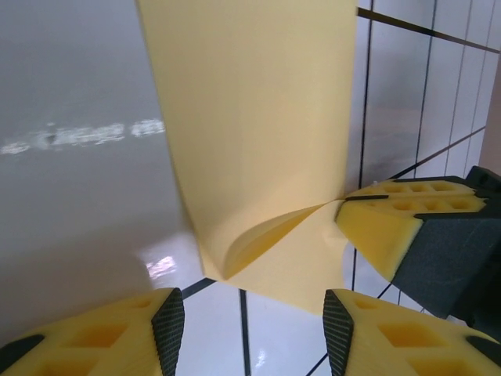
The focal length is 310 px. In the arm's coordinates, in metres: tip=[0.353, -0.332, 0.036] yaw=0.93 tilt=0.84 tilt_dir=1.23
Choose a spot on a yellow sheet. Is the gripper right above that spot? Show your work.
Yellow sheet: pixel (253, 74)
Where the gripper would land: (202, 274)
Offset right in the image ≈ 0.024 m
Offset up in the image ≈ 0.069 m
Image right, in the arm's axes = (cos(yaw), sin(yaw)) = (cos(0.93), sin(0.93)) = (0.598, 0.802)
Image up, in the arm's axes = (-sin(yaw), cos(yaw)) = (-0.802, 0.598)
Move = offset right · image right + offset up · image up = 0.024 · (0.598, 0.802) + 0.069 · (-0.802, 0.598) = (-0.041, 0.061) m
Goal = tip + move = (0.353, -0.332) + (-0.041, 0.061) = (0.312, -0.271) m
Distance to move = √((-0.041)² + 0.061²) = 0.073 m
Lined up (within 0.02 m)? 0.073 ≥ 0.02, so no
